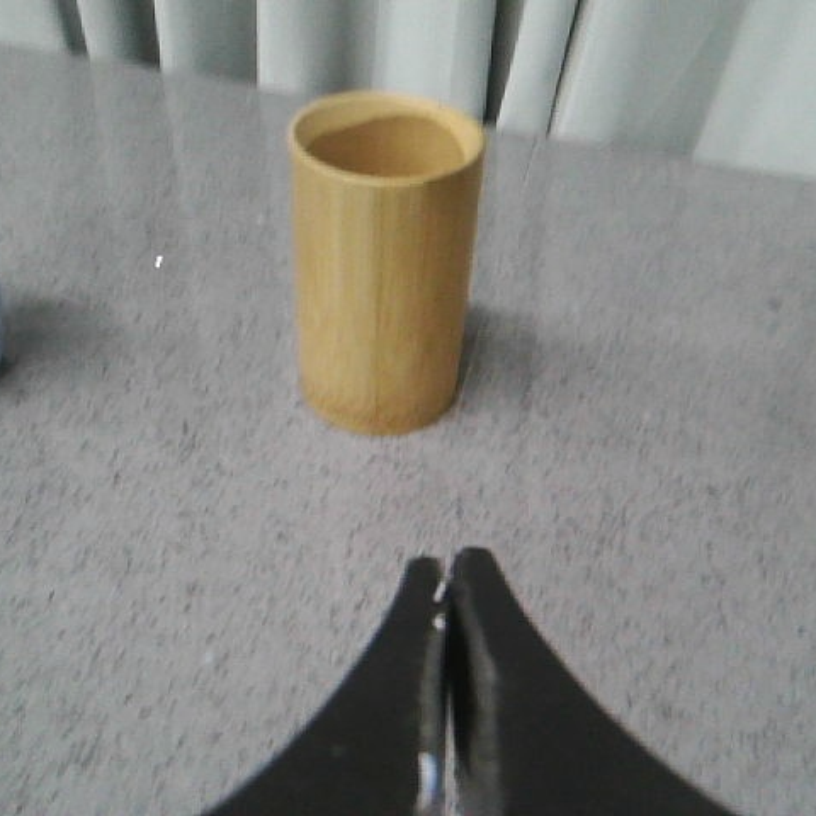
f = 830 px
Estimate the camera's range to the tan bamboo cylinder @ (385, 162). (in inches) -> 14.9
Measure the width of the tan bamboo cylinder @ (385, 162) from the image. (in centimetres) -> 7.1
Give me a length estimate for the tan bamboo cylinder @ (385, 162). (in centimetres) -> 14.9
